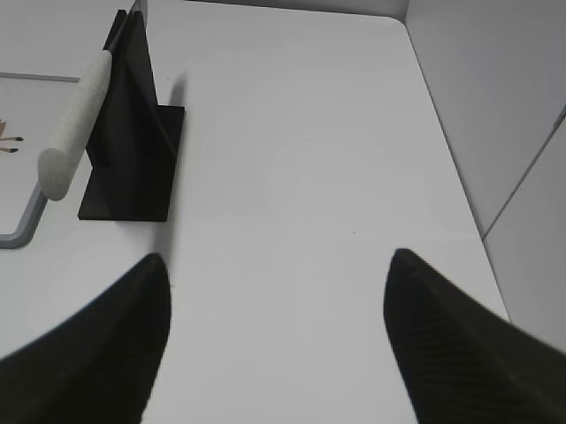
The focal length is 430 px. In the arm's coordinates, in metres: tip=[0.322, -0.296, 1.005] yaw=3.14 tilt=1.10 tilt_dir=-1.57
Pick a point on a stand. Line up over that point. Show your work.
Stand: pixel (133, 150)
Going straight down, the gripper lands: below the image
Error right in the image ≈ -0.127 m
Error up in the image ≈ 0.222 m
Image right, in the arm's axes = (cos(yaw), sin(yaw)) = (cos(3.14), sin(3.14)) = (-1.000, 0.002)
Image up, in the arm's axes = (-sin(yaw), cos(yaw)) = (-0.002, -1.000)
Move = error right * image right + error up * image up = -0.127 * (-1.000, 0.002) + 0.222 * (-0.002, -1.000) = (0.127, -0.222) m
Goal = tip + move = (0.322, -0.296) + (0.127, -0.222) = (0.449, -0.518) m
Distance to move = sqrt(0.127^2 + (-0.222)^2) = 0.256 m
Already lined up (within 0.02 m)? 0.256 >= 0.02, so no
